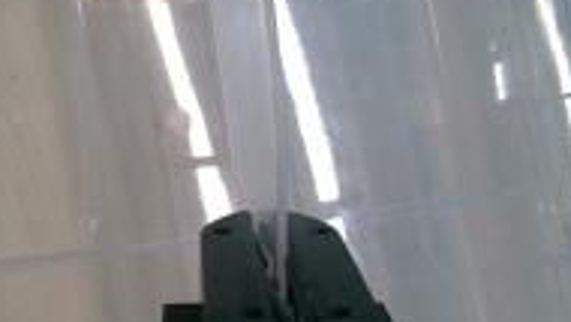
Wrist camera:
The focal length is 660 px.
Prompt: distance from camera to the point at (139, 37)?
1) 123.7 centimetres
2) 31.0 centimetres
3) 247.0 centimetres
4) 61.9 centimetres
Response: 2)

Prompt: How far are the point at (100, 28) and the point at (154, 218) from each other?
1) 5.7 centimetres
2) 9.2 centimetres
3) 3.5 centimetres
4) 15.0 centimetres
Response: 2)

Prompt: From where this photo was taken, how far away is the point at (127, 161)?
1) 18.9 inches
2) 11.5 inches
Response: 2)

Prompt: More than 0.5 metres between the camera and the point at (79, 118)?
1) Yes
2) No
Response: 2)

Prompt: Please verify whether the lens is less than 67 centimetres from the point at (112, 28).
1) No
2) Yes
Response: 2)

